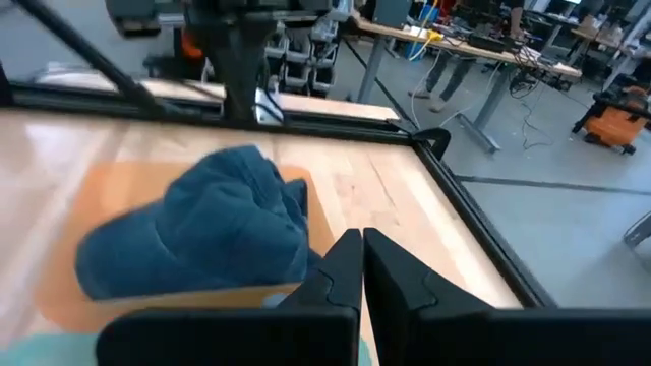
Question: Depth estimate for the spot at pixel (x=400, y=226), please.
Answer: Approximately 498 mm

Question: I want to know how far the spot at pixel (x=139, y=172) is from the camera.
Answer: Approximately 460 mm

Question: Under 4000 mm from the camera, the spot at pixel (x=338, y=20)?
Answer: Yes

